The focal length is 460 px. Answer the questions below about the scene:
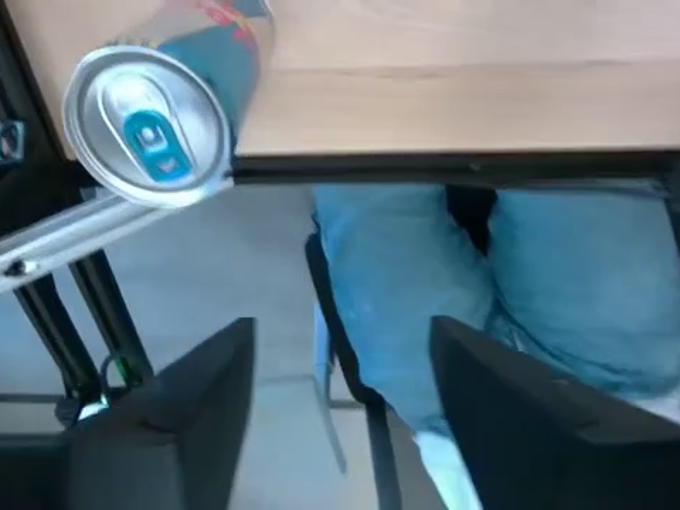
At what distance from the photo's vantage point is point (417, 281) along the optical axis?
362 millimetres

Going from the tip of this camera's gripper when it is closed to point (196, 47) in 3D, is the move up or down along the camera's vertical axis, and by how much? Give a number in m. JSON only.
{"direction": "up", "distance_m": 0.081}

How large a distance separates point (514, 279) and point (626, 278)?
0.246ft

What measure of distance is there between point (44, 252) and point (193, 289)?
0.97 metres

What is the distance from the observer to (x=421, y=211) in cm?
33.6

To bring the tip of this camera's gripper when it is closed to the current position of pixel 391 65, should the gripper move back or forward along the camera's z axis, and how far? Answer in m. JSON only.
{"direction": "forward", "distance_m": 0.149}

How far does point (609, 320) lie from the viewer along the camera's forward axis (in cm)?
35.8

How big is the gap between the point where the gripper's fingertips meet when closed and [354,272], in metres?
0.25

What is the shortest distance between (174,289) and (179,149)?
3.659ft

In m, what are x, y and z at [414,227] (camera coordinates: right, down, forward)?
(0.053, -0.020, 0.340)

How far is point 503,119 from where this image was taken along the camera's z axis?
280 millimetres

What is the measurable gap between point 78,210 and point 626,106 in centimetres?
31.6

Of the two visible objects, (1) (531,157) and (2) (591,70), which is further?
(1) (531,157)

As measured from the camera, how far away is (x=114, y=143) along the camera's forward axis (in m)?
0.13

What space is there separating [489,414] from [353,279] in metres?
0.28

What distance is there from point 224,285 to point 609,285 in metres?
0.94

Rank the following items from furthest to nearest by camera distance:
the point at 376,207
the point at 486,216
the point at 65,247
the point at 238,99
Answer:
the point at 486,216, the point at 376,207, the point at 65,247, the point at 238,99

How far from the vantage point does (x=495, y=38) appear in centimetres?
25.1

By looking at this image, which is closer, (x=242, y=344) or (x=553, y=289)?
(x=242, y=344)

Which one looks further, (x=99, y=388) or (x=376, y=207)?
(x=99, y=388)

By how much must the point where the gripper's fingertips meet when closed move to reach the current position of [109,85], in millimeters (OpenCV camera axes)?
(-65, -67, 11)

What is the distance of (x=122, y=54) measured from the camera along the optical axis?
117 mm

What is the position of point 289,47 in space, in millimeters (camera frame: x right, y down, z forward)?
(-28, -114, 252)

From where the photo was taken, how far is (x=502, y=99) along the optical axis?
273 mm

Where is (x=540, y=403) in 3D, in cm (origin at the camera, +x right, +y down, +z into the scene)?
(2.9, 2.1, 6.7)

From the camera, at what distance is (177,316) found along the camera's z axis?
1.24 m

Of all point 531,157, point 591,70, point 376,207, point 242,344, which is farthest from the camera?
point 376,207
